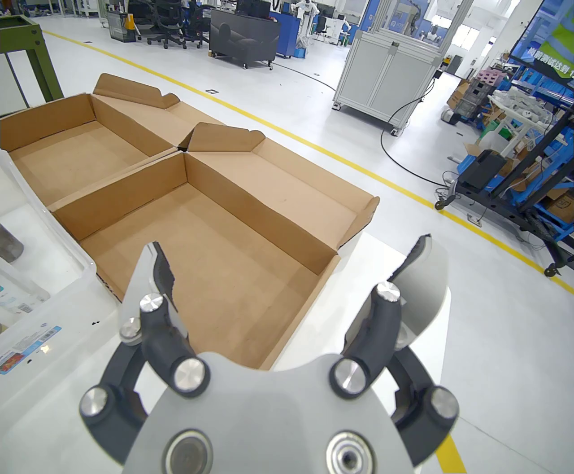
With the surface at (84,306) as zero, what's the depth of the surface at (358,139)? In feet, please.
6.8
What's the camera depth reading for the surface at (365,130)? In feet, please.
8.2
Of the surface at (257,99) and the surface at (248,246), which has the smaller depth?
surface at (248,246)
